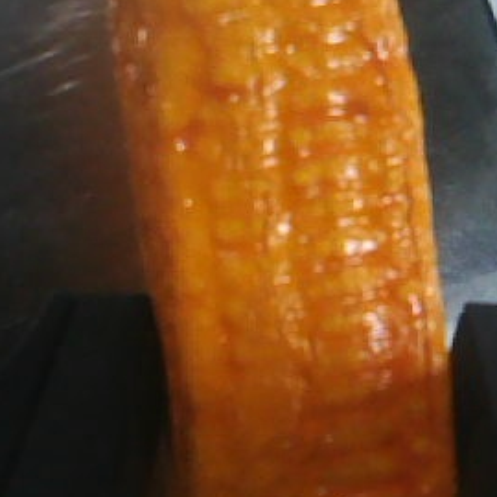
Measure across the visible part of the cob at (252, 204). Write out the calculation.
Actual size: about 3.3 cm
Edge pixels: (140, 218), (427, 183)
Apparent size = sqrt((427 - 140)^2 + (218 - 183)^2) = 289 px
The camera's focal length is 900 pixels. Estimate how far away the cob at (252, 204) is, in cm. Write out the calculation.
Depth = focal length * actual size / apparent size = 900 * 3.3 / 289 = 10.3 cm
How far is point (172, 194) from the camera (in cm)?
9.9
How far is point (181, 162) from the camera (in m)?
0.10
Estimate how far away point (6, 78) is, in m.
0.15
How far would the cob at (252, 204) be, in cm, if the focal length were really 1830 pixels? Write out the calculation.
Depth = focal length * actual size / apparent size = 1830 * 3.3 / 289 = 20.9 cm
